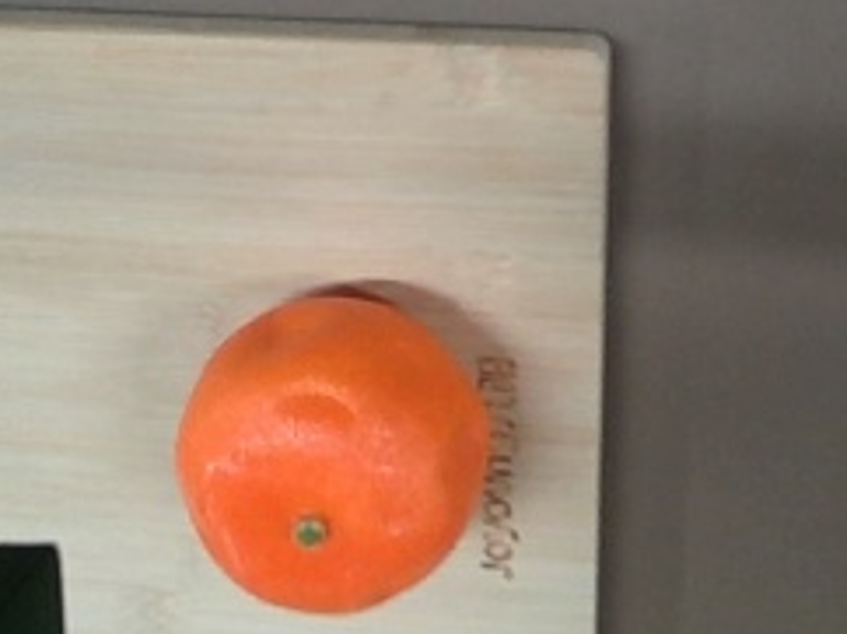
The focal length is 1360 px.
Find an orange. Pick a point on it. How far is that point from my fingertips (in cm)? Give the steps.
Where the fingertips would meet: at (464, 630), depth ~ 16.4 cm
Orange: at (334, 443), depth ~ 30.5 cm
Ahead = object depth - fingertip depth = 30.5 - 16.4 = 14.1 cm
Right of the fingertips ~ -3.8 cm
Down from the fingertips ~ 1.1 cm
Distance = sqrt(ahead**2 + right**2 + down**2) = sqrt(14.1**2 + (-3.8)**2 + 1.1**2) = 14.6 cm
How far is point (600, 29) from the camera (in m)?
0.337
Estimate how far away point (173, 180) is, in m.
0.347
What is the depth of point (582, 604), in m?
0.379
